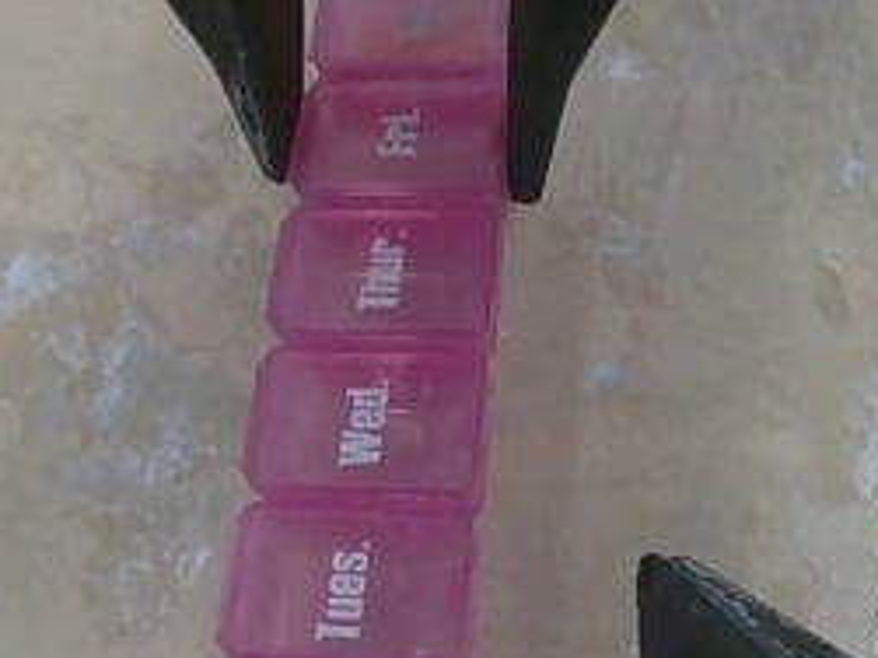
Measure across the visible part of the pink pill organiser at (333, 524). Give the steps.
Physical size ≈ 3.8 cm
Opposite edges: (242, 517), (472, 537)
Size in pixels = √((472 - 242)² + (537 - 517)²) = 231 px
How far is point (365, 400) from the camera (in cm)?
22.5
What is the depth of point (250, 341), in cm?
29.3
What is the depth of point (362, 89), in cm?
25.5
